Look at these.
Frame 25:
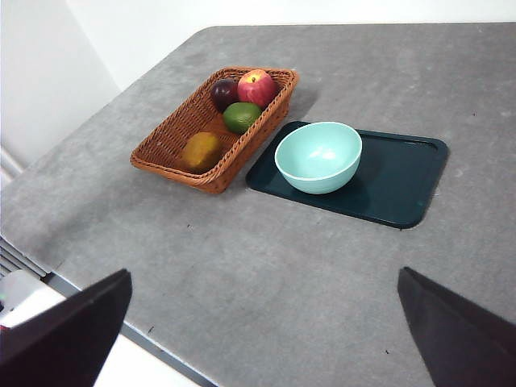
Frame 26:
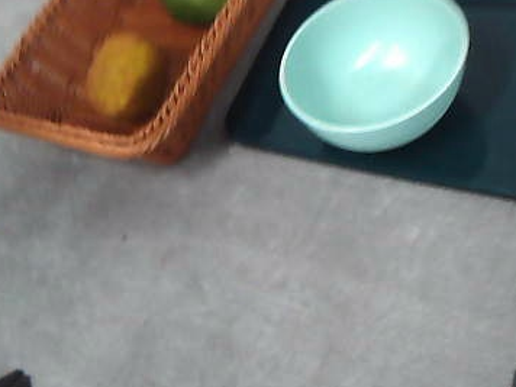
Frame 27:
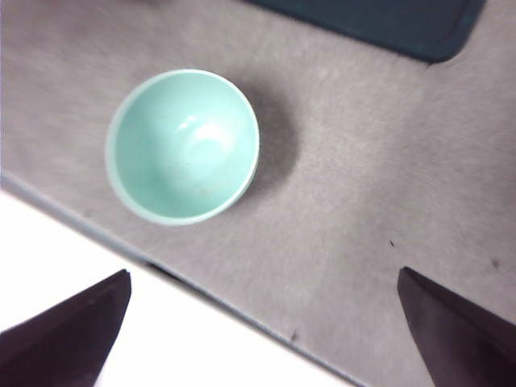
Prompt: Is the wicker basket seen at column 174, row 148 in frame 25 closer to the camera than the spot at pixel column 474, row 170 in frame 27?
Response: no

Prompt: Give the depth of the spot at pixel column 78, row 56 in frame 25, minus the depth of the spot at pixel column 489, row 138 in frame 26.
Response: 39.1 inches

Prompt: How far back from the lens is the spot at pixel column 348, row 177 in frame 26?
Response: 17.6 inches

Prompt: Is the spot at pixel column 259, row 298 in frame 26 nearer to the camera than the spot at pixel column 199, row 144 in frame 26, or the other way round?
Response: the spot at pixel column 259, row 298 in frame 26

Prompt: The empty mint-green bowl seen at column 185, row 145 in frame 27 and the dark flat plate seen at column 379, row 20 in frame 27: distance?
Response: 7.8 inches

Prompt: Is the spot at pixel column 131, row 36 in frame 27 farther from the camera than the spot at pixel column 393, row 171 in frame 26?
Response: no

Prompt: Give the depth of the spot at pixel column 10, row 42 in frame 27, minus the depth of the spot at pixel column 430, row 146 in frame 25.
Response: -5.0 inches

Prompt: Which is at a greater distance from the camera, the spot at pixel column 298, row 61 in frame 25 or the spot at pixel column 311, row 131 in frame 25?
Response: the spot at pixel column 298, row 61 in frame 25

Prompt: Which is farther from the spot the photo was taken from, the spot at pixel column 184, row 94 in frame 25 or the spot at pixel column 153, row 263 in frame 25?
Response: the spot at pixel column 184, row 94 in frame 25

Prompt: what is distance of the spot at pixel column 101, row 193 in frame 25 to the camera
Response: 26.1 inches

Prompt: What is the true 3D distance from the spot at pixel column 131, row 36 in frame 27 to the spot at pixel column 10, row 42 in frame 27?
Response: 5.7 inches

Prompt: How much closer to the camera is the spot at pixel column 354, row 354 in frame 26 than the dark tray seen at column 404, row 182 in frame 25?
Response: 4.3 inches

